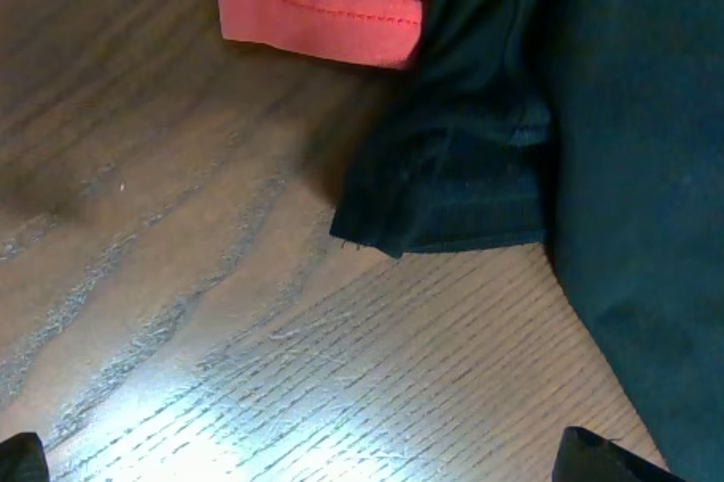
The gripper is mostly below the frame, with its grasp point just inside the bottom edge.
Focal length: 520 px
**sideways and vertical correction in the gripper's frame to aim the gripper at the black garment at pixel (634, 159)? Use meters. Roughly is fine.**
right 0.10 m; up 0.04 m

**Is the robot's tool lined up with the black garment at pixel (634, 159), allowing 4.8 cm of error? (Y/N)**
N

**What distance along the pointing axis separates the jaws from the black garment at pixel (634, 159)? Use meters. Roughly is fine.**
0.08 m

